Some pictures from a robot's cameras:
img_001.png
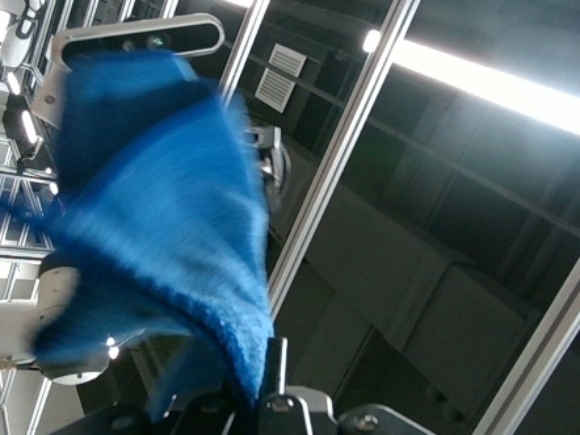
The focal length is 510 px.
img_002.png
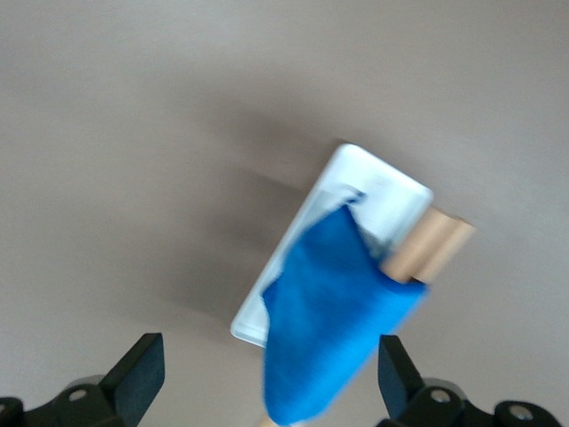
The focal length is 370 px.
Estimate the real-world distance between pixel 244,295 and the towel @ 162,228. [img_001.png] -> 39 mm
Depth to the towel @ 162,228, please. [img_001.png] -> 186 mm
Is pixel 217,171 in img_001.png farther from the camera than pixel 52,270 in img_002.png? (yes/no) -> no
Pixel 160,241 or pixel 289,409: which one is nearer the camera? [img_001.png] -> pixel 289,409
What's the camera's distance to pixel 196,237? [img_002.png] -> 365 mm
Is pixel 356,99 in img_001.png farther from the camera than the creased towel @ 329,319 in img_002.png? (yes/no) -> yes
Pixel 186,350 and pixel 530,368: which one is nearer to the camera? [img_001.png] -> pixel 186,350
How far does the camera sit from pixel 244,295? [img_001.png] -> 186 mm
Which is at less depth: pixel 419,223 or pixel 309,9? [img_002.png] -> pixel 419,223
